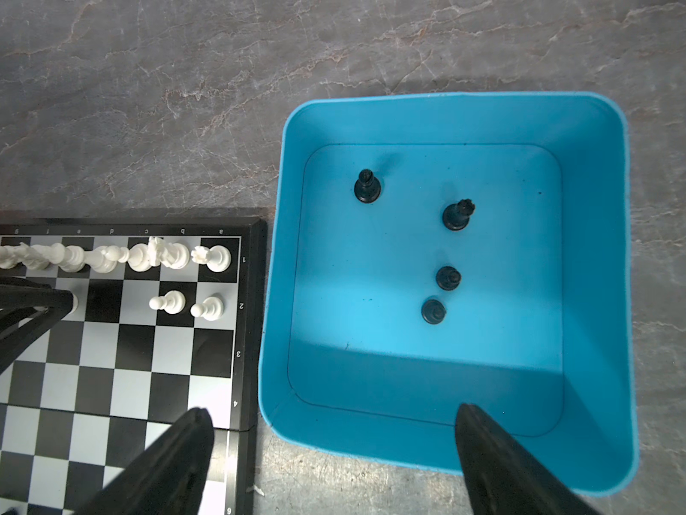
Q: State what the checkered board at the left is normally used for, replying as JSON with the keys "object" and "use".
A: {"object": "checkered board", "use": "playing chess"}
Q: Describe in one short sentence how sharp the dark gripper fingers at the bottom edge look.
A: The dark gripper fingers at the bottom look blurry and out of focus.
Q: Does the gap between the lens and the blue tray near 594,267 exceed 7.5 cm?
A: yes
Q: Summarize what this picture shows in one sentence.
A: A blue bin holding four black chess pieces sits on a grey marbled surface beside a chessboard with white pieces on it, with dark gripper fingers visible at the bottom edge.
